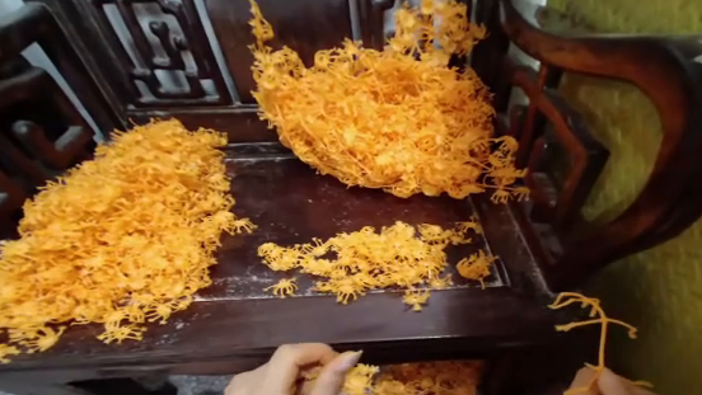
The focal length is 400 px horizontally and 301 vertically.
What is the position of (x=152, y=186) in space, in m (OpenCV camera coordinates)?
(-0.225, -0.011, 0.523)

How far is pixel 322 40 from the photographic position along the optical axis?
24.95 inches

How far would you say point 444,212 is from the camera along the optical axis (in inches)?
20.42

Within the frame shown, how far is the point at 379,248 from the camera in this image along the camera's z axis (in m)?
0.422

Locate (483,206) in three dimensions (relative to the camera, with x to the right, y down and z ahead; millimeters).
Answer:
(171, 12, 519)

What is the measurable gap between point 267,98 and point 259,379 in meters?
0.503

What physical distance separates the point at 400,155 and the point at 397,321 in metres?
0.258

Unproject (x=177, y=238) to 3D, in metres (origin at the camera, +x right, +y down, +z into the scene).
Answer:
(-0.180, 0.059, 0.452)

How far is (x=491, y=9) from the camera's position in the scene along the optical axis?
0.598 metres

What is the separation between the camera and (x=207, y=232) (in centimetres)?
49.4

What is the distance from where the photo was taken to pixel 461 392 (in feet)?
1.560

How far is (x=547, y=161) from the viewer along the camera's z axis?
1.381 feet

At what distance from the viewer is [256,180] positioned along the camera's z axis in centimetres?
63.9

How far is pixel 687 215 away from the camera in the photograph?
0.720 ft

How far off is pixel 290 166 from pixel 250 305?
0.337 meters

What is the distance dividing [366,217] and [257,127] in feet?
1.024

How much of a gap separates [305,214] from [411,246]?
0.583ft

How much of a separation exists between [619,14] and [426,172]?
0.253 metres
